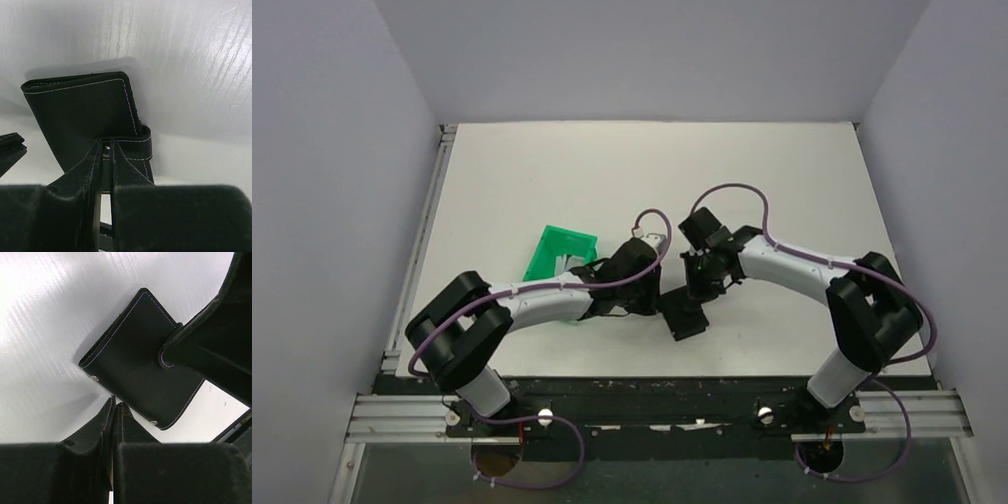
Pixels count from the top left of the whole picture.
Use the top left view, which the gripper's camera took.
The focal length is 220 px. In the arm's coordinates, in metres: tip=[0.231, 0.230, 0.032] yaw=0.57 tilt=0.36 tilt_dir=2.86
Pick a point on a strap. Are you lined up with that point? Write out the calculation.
Strap: at (132, 147)
Where the gripper would land: (109, 139)
Gap right in the picture ≈ 0.016 m
Gap up in the picture ≈ -0.001 m
Picture right, in the arm's axes = (cos(yaw), sin(yaw)) = (cos(0.57), sin(0.57)) = (0.842, 0.540)
Picture up, in the arm's axes = (-sin(yaw), cos(yaw)) = (-0.540, 0.842)
Move = gap right × picture right + gap up × picture up = 0.016 × (0.842, 0.540) + (-0.001) × (-0.540, 0.842) = (0.014, 0.008) m
Goal = tip + move = (0.231, 0.230) + (0.014, 0.008) = (0.245, 0.238) m
Length of the move = √(0.014² + 0.008²) = 0.016 m
Lined up (within 0.02 m)? 0.016 < 0.02, so yes
